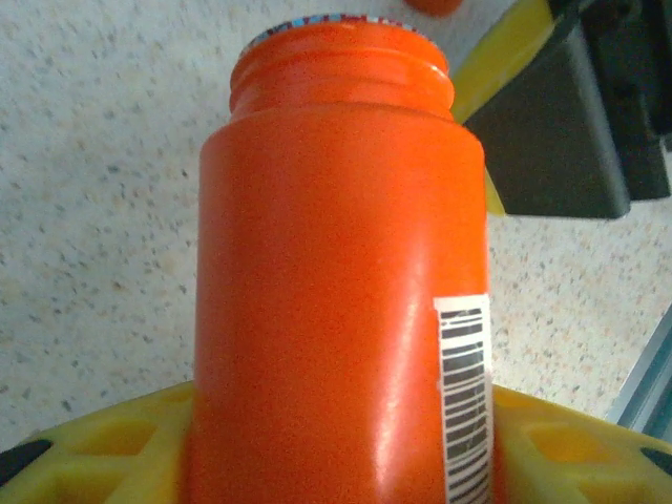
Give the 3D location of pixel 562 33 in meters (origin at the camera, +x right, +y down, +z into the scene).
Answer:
(0.059, -0.057, 0.105)

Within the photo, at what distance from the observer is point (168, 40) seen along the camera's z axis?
20.0 cm

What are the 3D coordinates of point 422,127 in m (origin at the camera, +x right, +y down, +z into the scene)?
(0.012, -0.017, 0.057)

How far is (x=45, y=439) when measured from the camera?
2.38 inches

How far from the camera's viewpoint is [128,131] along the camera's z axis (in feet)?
0.60

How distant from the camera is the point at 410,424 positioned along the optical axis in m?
0.05

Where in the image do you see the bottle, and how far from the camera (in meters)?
(336, 273), 0.053 meters

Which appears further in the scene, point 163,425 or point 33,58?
point 33,58

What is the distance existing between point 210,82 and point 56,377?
14.6cm

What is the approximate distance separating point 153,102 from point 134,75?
0.02 meters

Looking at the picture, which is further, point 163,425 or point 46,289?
point 46,289

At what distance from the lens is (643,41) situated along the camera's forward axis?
0.342ft

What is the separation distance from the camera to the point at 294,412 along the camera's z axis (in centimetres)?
5.1

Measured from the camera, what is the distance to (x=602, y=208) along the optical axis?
123mm

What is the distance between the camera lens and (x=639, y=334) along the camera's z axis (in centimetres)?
23.8

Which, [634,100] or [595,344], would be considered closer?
[634,100]

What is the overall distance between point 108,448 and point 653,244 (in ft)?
1.03

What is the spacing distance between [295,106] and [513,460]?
58 millimetres
